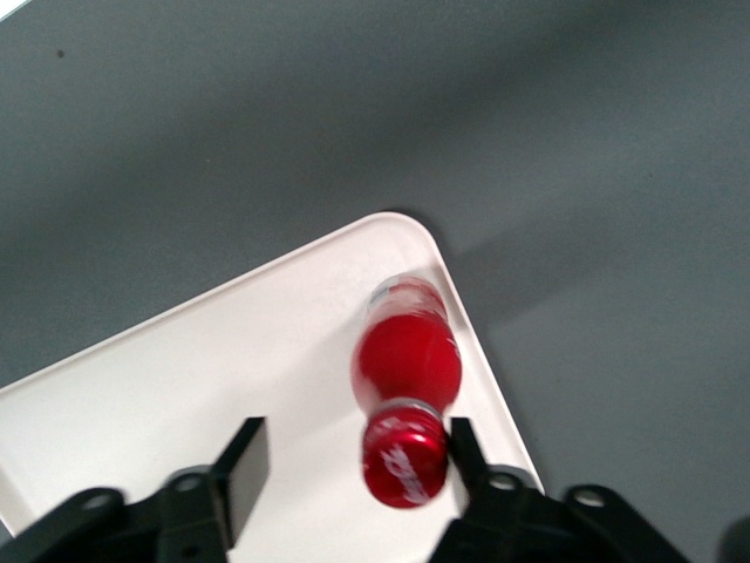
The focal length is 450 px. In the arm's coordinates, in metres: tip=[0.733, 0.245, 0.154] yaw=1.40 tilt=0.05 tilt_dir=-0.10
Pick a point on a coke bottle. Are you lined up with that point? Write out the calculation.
Coke bottle: pixel (407, 380)
Where the gripper would land: (356, 402)
Error right in the picture ≈ 0.020 m
Error up in the picture ≈ 0.013 m
Picture right, in the arm's axes = (cos(yaw), sin(yaw)) = (cos(1.40), sin(1.40)) = (0.170, 0.985)
Picture up, in the arm's axes = (-sin(yaw), cos(yaw)) = (-0.985, 0.170)
Move = error right · picture right + error up · picture up = 0.020 · (0.170, 0.985) + 0.013 · (-0.985, 0.170) = (-0.009, 0.022) m
New position = tip + move = (0.733, 0.245) + (-0.009, 0.022) = (0.724, 0.267) m
Length of the move = √((-0.009)² + 0.022²) = 0.024 m
Lined up (within 0.02 m)? 0.024 ≥ 0.02, so no
